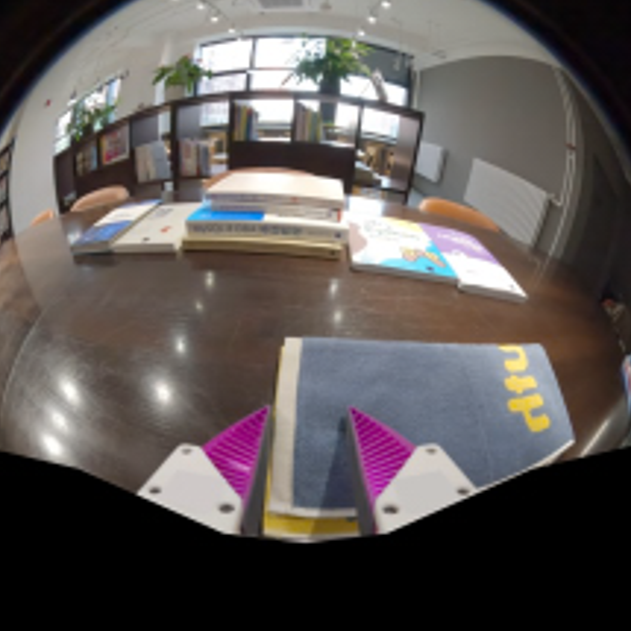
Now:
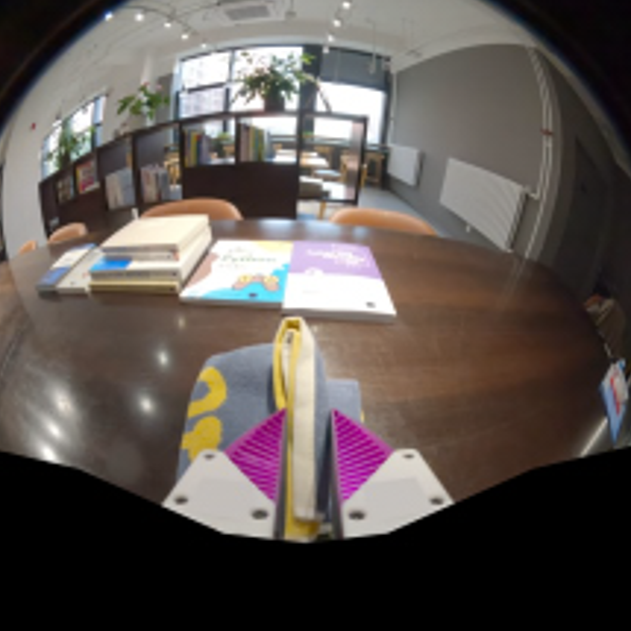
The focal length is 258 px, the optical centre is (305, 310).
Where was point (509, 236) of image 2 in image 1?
[533, 237]
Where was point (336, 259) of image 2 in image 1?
[464, 244]
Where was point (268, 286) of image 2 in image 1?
[434, 261]
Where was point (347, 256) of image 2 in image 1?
[470, 243]
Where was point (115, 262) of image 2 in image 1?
[235, 214]
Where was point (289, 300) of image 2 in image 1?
[461, 277]
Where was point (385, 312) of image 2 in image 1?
[522, 294]
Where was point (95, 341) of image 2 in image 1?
[237, 315]
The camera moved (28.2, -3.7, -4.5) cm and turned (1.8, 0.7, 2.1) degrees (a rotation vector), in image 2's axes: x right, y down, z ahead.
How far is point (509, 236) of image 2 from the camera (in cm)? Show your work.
Match in image 1: (533, 237)
Lens distortion: too large to triangulate
Depth by eye ≈ 173.3 cm
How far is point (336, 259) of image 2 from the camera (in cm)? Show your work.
Match in image 1: (464, 244)
Lens distortion: too large to triangulate
Depth by eye ≈ 54.0 cm
